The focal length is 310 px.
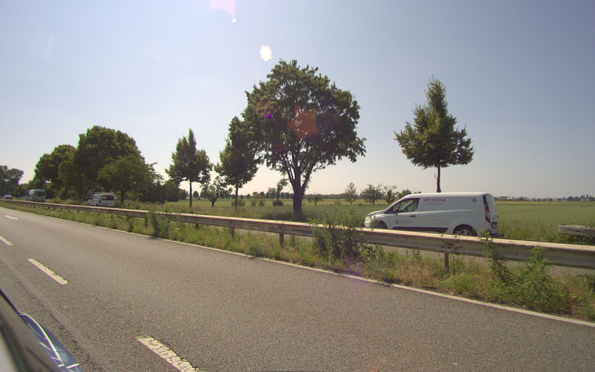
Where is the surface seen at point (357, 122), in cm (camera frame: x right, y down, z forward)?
(512, -475, 2443)

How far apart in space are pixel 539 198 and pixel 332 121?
13.4 metres

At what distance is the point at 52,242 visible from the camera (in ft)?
30.9

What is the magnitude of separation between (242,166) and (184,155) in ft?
37.0

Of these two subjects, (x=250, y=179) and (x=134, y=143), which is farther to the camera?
(x=134, y=143)

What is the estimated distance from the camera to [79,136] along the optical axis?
181 ft

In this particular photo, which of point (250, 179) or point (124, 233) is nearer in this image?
point (124, 233)

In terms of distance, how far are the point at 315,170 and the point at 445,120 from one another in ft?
34.7

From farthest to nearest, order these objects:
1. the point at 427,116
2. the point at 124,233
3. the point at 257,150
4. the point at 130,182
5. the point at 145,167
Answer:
the point at 145,167, the point at 130,182, the point at 257,150, the point at 427,116, the point at 124,233

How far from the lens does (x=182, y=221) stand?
1086 cm

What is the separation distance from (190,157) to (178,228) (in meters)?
30.7

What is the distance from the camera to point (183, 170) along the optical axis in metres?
38.1

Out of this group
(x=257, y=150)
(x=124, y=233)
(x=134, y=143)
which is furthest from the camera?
(x=134, y=143)

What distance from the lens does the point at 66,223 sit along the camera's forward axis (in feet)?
52.5

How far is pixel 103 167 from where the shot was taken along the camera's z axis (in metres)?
45.1

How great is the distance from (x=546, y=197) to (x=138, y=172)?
49646 mm

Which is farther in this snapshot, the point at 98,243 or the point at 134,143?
the point at 134,143

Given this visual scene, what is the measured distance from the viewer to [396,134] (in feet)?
68.0

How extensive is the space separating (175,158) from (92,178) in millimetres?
26955

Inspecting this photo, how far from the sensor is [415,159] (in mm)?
19588

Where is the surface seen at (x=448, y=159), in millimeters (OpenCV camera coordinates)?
(9693, -1560, 19281)

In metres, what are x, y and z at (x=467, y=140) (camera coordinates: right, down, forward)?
(10.55, -2.61, 18.66)

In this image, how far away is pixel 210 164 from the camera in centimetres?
4115
